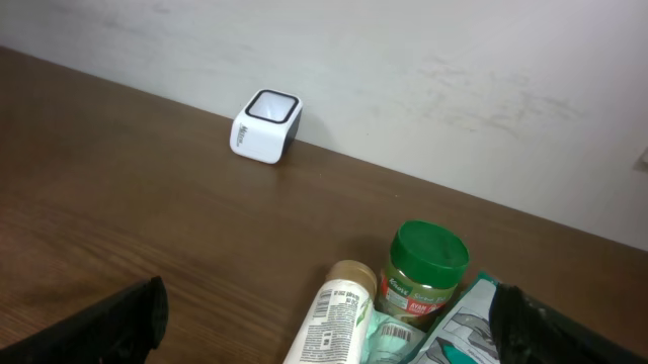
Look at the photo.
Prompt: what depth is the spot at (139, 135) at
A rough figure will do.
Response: 54 cm.

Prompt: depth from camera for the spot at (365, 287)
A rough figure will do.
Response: 28 cm.

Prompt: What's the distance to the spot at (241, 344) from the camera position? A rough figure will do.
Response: 26 cm.

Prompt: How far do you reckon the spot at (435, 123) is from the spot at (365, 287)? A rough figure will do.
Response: 39 cm.

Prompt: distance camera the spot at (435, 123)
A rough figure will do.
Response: 58 cm.

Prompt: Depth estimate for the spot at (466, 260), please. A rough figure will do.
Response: 28 cm.

